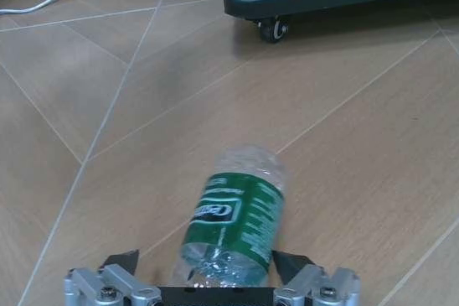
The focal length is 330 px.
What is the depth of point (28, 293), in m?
0.259
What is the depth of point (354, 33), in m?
0.411
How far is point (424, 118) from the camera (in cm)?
29.9
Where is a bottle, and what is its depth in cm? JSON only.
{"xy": [226, 248], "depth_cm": 18.6}
